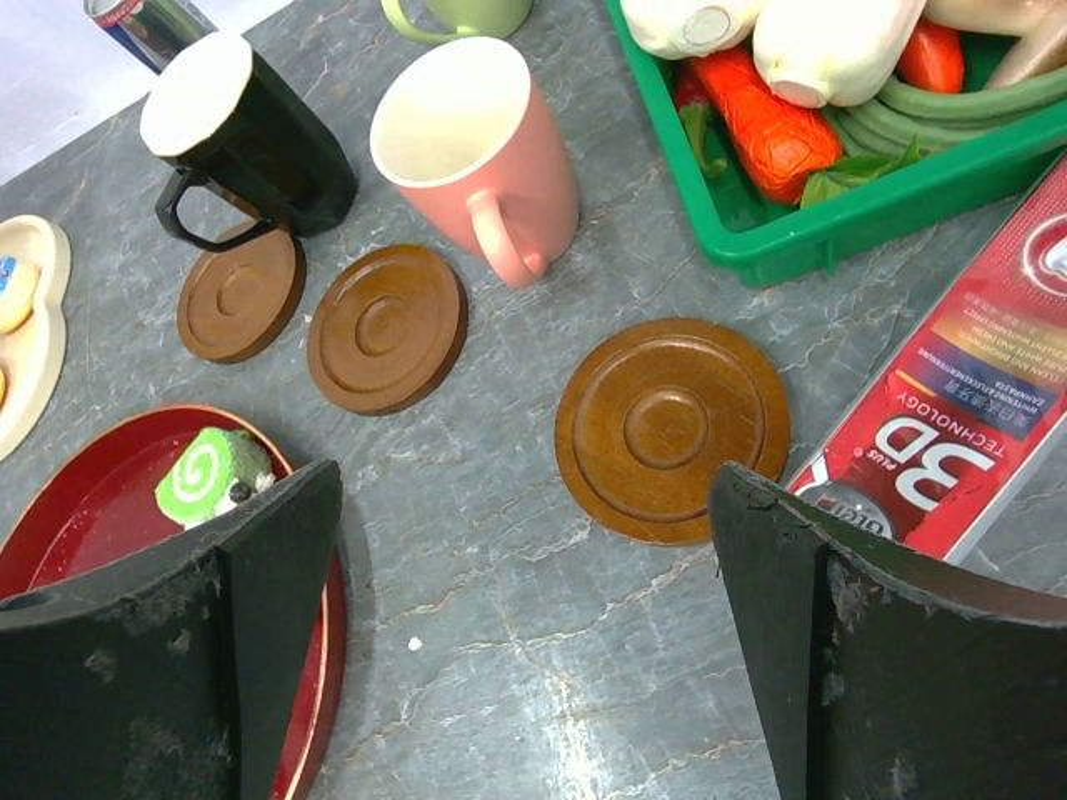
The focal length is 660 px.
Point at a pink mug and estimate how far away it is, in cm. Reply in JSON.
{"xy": [464, 132], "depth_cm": 33.3}
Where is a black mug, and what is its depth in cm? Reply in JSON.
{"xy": [224, 120], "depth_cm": 34.9}
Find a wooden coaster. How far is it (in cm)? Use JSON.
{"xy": [676, 399], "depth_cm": 31.0}
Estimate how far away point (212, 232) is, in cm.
50.8
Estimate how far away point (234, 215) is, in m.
0.504
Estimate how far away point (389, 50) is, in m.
0.493
